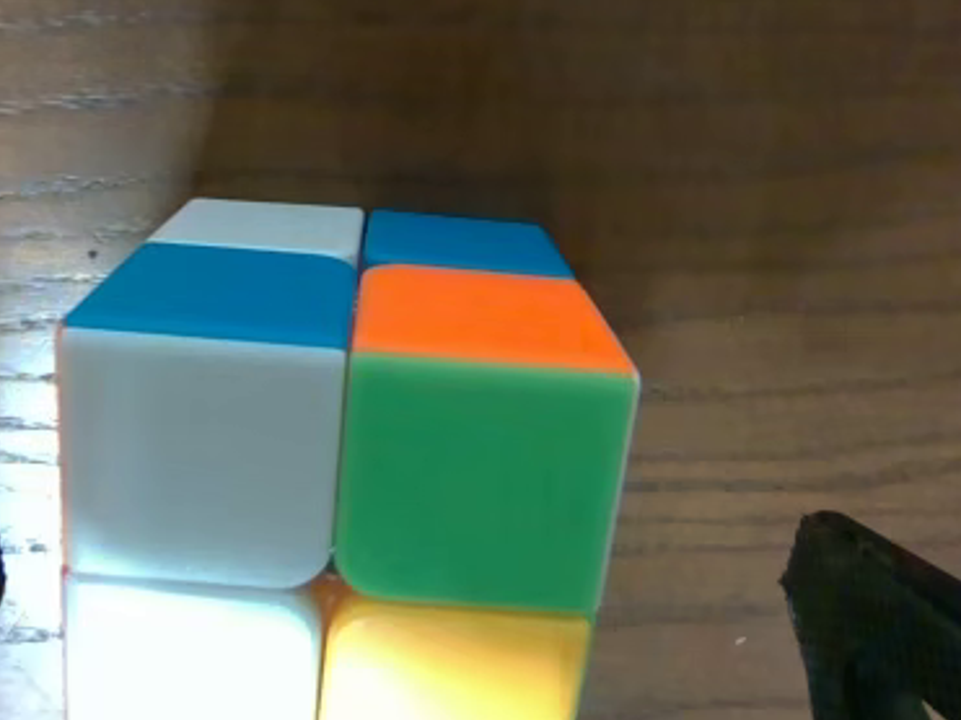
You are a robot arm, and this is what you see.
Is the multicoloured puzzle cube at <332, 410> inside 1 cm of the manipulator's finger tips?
no
